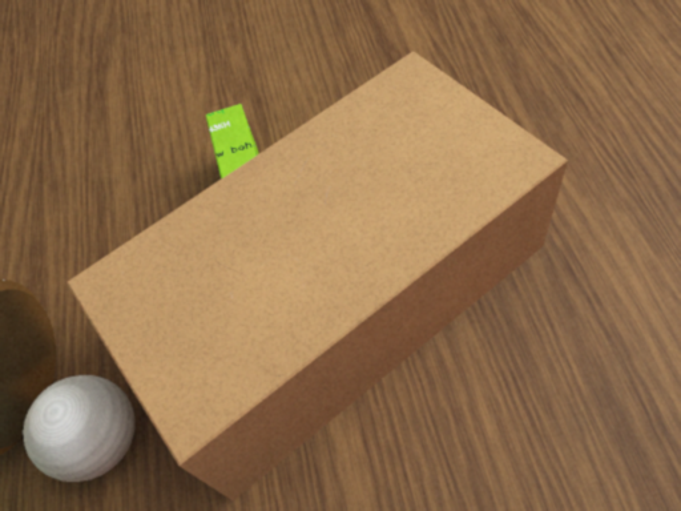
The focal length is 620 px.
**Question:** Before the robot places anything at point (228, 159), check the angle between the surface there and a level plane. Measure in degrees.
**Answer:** About 0 deg.

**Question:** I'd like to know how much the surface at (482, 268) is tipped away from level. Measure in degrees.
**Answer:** About 90 deg.

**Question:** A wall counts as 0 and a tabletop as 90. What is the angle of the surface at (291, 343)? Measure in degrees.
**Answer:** About 90 deg.

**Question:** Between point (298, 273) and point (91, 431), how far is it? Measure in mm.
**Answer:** About 102 millimeters.

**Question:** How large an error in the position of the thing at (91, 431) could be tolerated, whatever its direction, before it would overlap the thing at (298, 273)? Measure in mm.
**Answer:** About 11 millimeters.

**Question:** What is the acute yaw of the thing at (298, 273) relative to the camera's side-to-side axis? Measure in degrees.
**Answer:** About 38 deg.

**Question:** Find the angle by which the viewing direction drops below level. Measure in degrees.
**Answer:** About 58 deg.

